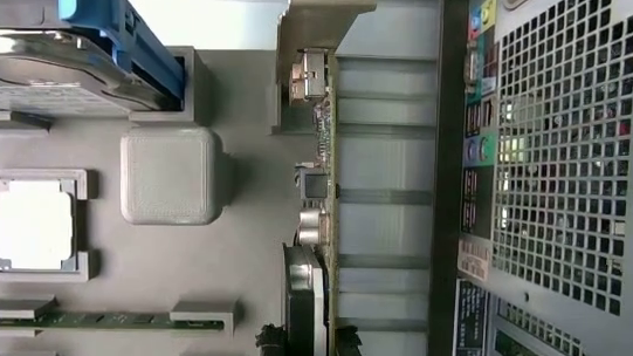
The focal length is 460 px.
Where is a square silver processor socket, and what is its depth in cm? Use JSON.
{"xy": [38, 202], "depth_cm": 26.5}
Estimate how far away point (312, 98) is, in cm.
15.0
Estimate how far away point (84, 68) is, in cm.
14.9
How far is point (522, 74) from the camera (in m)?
0.202
